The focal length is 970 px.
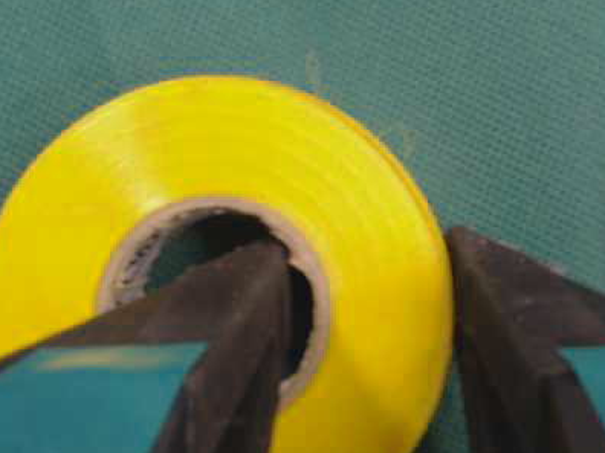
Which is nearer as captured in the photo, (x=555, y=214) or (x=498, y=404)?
(x=498, y=404)

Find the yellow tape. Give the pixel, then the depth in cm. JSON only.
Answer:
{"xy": [376, 281], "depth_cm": 14.2}

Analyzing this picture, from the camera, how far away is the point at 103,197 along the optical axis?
0.144 metres

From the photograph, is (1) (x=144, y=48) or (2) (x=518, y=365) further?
(1) (x=144, y=48)

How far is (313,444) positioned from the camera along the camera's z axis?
0.142 m

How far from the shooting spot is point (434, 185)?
0.164m

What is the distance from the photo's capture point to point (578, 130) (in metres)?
0.162

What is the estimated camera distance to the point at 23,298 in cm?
14.5

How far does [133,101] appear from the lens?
144mm

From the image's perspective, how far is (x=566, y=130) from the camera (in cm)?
16.2

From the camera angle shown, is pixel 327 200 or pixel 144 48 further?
pixel 144 48

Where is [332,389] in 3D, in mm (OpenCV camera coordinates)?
(4, 24, 142)

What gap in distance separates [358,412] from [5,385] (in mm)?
62

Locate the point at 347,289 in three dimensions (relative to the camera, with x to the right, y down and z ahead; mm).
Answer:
(7, 9, 142)

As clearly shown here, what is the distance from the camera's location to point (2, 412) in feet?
0.296

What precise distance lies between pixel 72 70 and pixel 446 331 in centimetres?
7.9

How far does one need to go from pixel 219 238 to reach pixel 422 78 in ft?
0.143

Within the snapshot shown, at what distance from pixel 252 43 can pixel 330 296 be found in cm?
5.0
